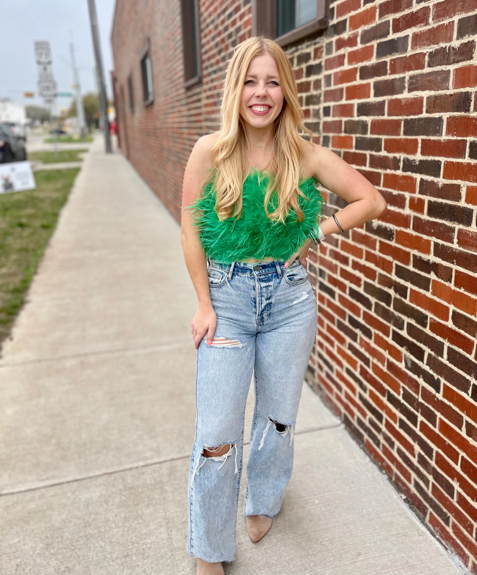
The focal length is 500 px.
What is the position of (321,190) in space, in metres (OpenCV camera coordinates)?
(0.53, -0.61, 3.12)

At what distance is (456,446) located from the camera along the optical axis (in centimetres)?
195

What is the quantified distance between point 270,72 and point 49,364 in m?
2.94

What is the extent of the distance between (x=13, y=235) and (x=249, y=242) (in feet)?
23.7

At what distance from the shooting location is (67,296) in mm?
5207

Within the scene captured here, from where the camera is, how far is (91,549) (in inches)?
84.0

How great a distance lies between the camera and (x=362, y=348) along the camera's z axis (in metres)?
2.66

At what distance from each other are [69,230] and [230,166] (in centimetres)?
713

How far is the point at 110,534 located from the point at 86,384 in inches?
57.2

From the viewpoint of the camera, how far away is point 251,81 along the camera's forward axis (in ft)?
5.51

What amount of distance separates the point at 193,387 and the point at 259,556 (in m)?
1.49

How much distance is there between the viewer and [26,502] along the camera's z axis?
2.42 m

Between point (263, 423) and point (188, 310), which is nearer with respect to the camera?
point (263, 423)

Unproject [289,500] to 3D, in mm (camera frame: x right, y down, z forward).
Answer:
(248, 1031, 2395)

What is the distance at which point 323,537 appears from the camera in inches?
85.5

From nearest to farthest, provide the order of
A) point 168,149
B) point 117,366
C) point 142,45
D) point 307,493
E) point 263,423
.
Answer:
point 263,423, point 307,493, point 117,366, point 168,149, point 142,45

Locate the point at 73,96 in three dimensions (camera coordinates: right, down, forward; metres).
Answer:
(-18.92, -21.85, 56.78)

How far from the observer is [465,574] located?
6.39ft

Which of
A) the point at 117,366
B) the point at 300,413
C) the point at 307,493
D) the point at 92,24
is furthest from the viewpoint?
the point at 92,24

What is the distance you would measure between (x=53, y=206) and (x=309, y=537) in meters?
9.59

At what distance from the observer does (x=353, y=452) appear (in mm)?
2711

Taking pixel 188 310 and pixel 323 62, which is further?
pixel 188 310

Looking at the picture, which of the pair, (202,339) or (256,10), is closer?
(202,339)
